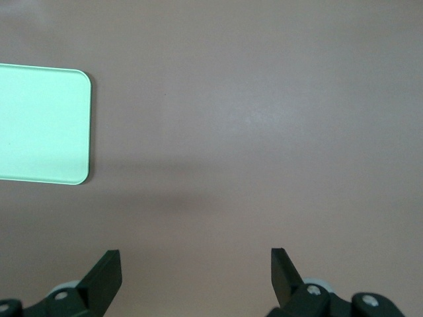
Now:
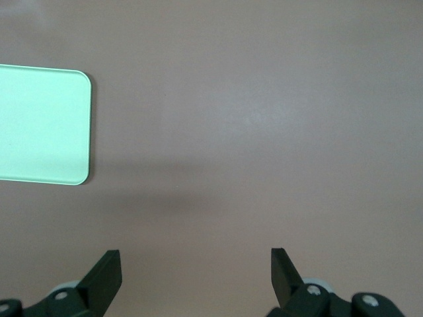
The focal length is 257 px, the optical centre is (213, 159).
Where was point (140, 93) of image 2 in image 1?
[140, 92]
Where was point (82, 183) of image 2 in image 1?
[82, 182]
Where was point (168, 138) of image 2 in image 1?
[168, 137]
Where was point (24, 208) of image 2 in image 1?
[24, 208]
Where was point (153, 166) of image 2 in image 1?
[153, 166]
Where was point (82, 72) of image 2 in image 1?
[81, 72]
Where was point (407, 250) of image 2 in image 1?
[408, 250]
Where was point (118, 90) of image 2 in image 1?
[118, 90]
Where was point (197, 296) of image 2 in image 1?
[197, 295]
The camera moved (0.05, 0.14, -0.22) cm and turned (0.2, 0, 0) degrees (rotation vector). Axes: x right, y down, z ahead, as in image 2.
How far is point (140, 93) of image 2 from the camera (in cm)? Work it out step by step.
Match in image 1: (140, 92)
Lens distortion: small
With the camera's turn undone = (140, 92) rotated by (-0.2, 0, 0) degrees = (140, 93)
Disparity in x = 140 - 140 = 0 px, too small to triangulate
Depth ≈ 59.0 cm
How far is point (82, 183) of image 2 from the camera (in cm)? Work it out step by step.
Match in image 1: (82, 182)
Lens distortion: small
With the camera's turn undone = (82, 182) rotated by (-0.2, 0, 0) degrees = (82, 183)
Disparity in x = 82 - 82 = 0 px, too small to triangulate
Depth ≈ 61.3 cm
